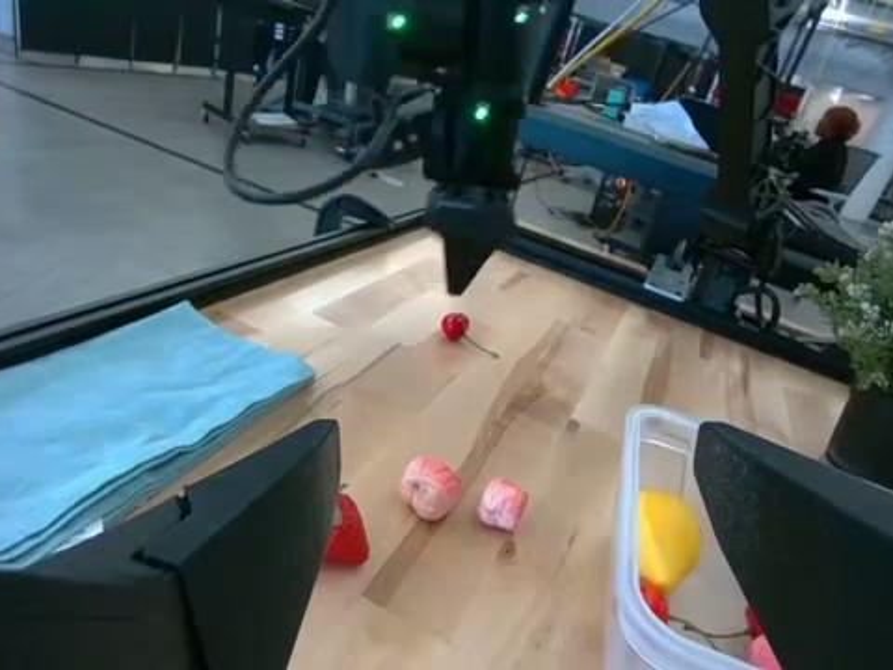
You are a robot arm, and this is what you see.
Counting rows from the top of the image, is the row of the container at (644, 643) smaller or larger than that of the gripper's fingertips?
larger
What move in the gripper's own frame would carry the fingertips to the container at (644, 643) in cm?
right: 5.4 cm; down: 12.1 cm; forward: 7.1 cm
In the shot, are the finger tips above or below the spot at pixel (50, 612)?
above
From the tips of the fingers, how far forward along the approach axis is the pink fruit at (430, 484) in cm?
about 17.3 cm
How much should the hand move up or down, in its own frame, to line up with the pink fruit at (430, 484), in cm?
down: 12.2 cm
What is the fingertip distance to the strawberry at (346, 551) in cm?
about 19.7 cm
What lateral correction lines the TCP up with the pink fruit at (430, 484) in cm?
left: 3.0 cm
